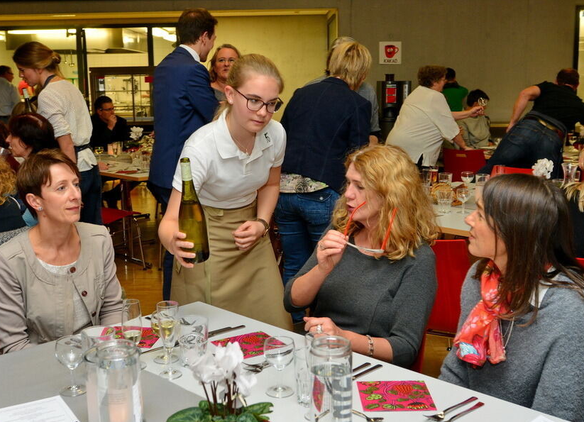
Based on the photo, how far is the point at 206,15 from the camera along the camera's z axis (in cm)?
393

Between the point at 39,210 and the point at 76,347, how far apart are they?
0.98 meters

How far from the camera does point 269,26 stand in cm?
1225

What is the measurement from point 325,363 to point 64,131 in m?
4.17

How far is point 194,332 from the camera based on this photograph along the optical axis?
1910 mm

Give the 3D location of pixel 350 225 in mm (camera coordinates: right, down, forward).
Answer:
(227, 58, 2564)

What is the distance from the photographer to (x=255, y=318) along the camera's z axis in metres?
3.02

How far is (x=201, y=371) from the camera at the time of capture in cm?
125

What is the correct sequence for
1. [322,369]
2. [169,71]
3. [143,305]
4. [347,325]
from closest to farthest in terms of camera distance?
[322,369]
[347,325]
[169,71]
[143,305]

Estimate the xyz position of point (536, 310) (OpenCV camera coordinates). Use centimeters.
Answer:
(68, 28, 182)

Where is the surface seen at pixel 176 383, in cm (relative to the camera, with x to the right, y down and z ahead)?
(-33, 49, 187)

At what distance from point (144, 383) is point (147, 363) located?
5.9 inches

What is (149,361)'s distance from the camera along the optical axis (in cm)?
203

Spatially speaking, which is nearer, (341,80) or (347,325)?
(347,325)

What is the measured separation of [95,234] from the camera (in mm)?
2716

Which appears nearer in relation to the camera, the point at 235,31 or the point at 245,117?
the point at 245,117

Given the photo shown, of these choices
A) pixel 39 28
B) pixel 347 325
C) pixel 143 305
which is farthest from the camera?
pixel 39 28

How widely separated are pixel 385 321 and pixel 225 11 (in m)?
8.88

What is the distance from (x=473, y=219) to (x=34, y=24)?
36.8 feet

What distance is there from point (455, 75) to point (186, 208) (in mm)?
8599

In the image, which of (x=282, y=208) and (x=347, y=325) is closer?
(x=347, y=325)

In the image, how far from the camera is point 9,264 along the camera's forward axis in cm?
245

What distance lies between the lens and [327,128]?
13.1ft
